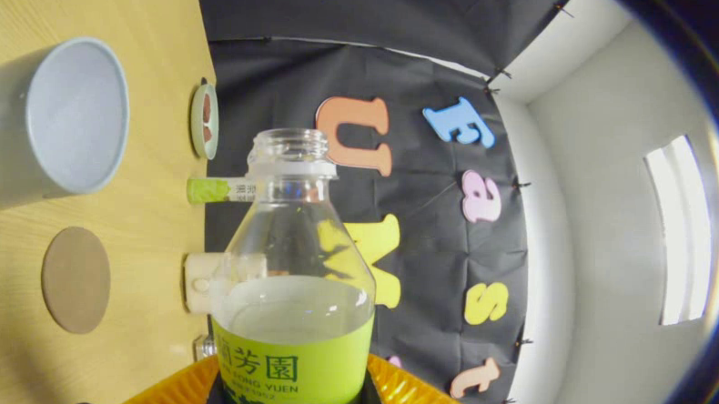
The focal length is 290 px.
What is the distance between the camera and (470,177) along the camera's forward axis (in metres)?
1.163

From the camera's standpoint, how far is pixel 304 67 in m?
0.949

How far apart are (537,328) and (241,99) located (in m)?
1.816

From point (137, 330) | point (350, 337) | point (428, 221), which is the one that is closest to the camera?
point (350, 337)

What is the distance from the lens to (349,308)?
9.0 centimetres

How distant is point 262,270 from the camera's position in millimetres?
86

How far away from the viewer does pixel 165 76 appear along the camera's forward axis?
0.437 meters

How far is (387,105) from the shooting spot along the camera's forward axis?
3.550ft

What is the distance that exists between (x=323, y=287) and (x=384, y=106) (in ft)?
3.553

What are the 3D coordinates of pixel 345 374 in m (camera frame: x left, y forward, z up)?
(0.002, 0.087, -0.069)

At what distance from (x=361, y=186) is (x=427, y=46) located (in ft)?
2.825

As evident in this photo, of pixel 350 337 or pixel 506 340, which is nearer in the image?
pixel 350 337

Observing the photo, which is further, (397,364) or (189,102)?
(397,364)

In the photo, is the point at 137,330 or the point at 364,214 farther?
the point at 364,214

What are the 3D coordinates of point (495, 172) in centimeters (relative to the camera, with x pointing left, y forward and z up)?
(-63.8, 125.2, 17.1)

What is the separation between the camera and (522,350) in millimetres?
1115

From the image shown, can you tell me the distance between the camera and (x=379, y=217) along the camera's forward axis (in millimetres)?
954

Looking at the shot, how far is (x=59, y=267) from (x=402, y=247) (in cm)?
91.6

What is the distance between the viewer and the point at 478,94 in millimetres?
1361

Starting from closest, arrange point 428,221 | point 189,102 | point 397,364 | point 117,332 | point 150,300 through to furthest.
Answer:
1. point 117,332
2. point 150,300
3. point 189,102
4. point 397,364
5. point 428,221

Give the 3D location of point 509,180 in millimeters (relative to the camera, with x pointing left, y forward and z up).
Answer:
(-731, 1281, 138)

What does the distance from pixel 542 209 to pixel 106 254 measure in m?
1.815

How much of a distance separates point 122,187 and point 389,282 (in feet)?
2.657
